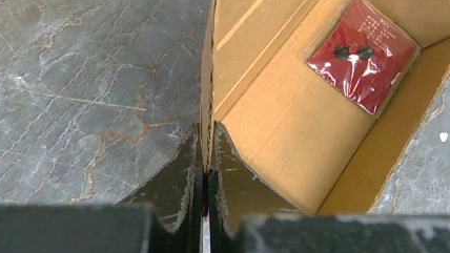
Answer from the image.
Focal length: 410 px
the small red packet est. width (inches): 2.3
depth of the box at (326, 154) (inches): 10.8
